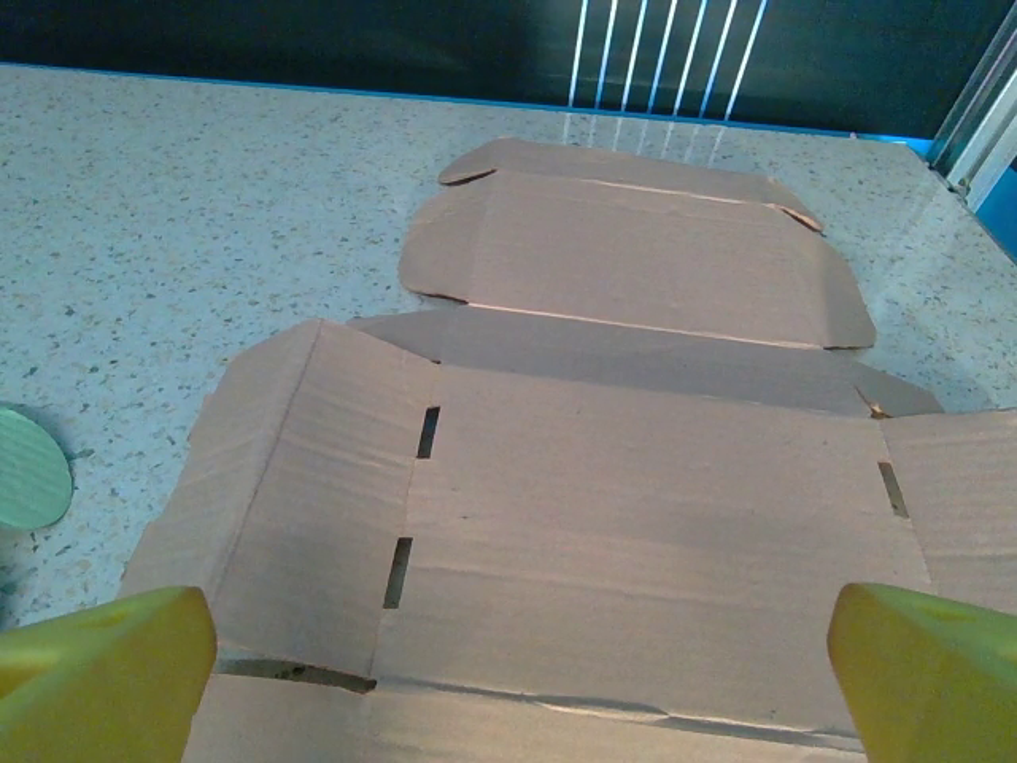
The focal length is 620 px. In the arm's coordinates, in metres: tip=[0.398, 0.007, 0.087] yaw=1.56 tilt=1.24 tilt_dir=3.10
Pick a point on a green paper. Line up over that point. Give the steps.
Green paper: at (34, 464)
Going straight down, the gripper lands at: (492, 747)
Offset right in the picture ~ -0.143 m
Offset up in the picture ~ 0.075 m
Picture right, in the arm's axes = (cos(yaw), sin(yaw)) = (cos(1.56), sin(1.56)) = (0.011, 1.000)
Picture up, in the arm's axes = (-sin(yaw), cos(yaw)) = (-1.000, 0.011)
Move = offset right * picture right + offset up * picture up = -0.143 * (0.011, 1.000) + 0.075 * (-1.000, 0.011) = (-0.077, -0.142) m
New position = tip + move = (0.398, 0.007) + (-0.077, -0.142) = (0.321, -0.135) m
Distance to move = sqrt((-0.077)**2 + (-0.142)**2) = 0.162 m
Lined up already (within 0.02 m)? 0.162 >= 0.02, so no
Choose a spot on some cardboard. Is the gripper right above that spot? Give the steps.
Cardboard: at (626, 255)
Going straight down, the gripper lands at: (492, 747)
Offset right in the picture ~ 0.054 m
Offset up in the picture ~ 0.196 m
Picture right, in the arm's axes = (cos(yaw), sin(yaw)) = (cos(1.56), sin(1.56)) = (0.011, 1.000)
Picture up, in the arm's axes = (-sin(yaw), cos(yaw)) = (-1.000, 0.011)
Move = offset right * picture right + offset up * picture up = 0.054 * (0.011, 1.000) + 0.196 * (-1.000, 0.011) = (-0.195, 0.056) m
New position = tip + move = (0.398, 0.007) + (-0.195, 0.056) = (0.203, 0.063) m
Distance to move = sqrt((-0.195)**2 + 0.056**2) = 0.203 m
Lined up (within 0.02 m)? 0.203 >= 0.02, so no
